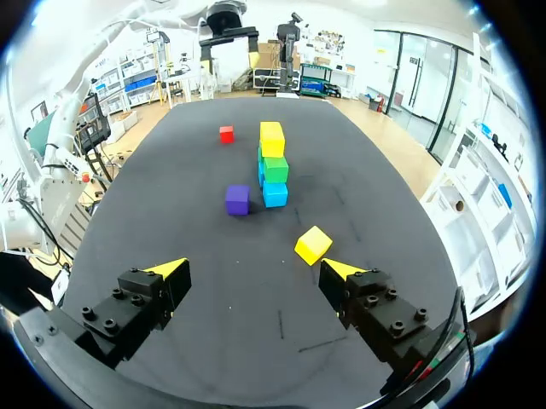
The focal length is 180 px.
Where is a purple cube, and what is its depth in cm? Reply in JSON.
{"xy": [237, 200], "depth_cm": 23.7}
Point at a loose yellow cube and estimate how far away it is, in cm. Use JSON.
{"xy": [313, 244], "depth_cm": 19.2}
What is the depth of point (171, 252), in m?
0.210
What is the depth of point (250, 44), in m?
0.283
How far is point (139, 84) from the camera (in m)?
2.844
